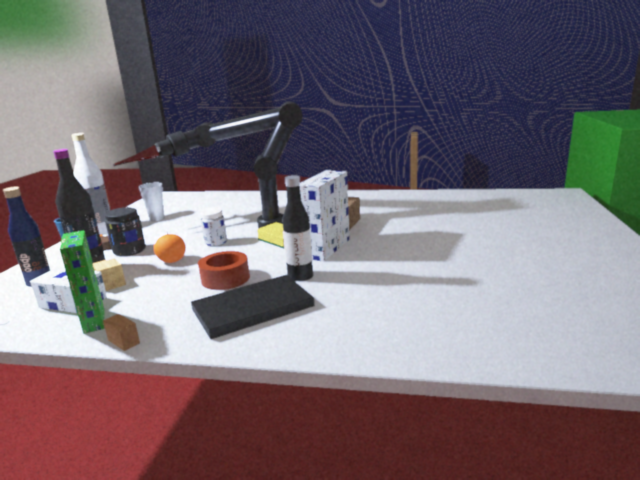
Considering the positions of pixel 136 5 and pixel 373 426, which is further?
pixel 136 5

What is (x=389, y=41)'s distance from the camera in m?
4.12

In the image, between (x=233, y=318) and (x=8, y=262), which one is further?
(x=8, y=262)

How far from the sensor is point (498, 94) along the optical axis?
3773mm

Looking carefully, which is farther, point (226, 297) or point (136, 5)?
point (136, 5)

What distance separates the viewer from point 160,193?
1.50 metres

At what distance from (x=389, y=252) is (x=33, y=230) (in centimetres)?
83.9

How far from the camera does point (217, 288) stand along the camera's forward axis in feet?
3.36

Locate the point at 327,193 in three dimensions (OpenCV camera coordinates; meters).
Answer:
(0.018, -0.111, 1.111)

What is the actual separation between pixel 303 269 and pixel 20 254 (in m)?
0.65

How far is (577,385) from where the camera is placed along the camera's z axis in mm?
671

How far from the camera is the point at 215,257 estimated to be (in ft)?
3.58

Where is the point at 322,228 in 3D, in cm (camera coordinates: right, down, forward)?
(0.6, -2.7, 110.9)

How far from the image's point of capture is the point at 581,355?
0.73m

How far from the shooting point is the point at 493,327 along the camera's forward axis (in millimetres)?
824

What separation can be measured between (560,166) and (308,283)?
3361 mm

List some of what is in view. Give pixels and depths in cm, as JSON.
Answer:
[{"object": "bottle", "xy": [25, 238], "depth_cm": 106.1}]

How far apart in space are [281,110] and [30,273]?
72.9cm
